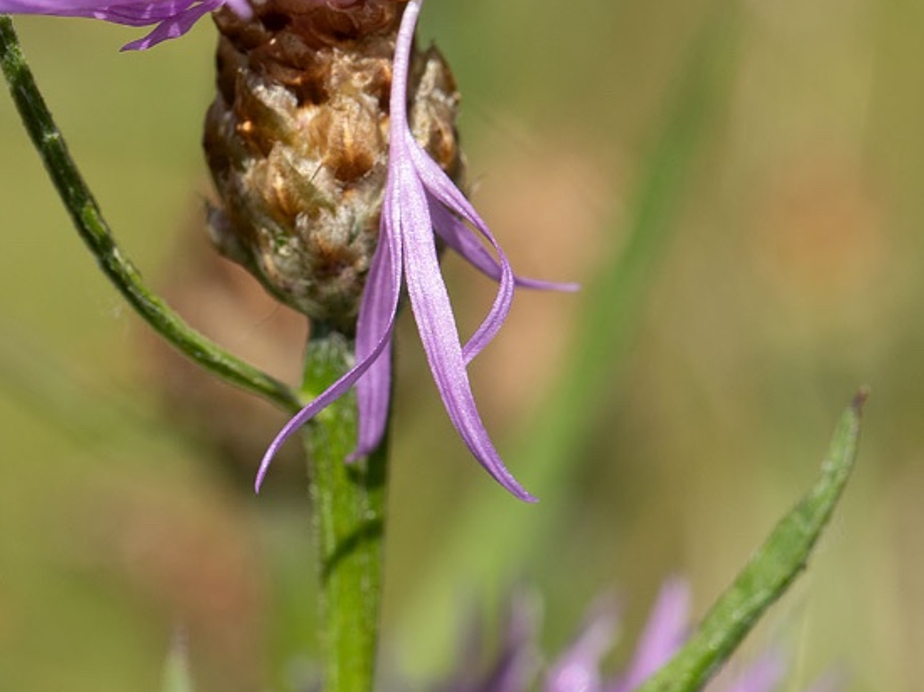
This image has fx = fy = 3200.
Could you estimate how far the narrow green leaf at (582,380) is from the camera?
6.4 inches
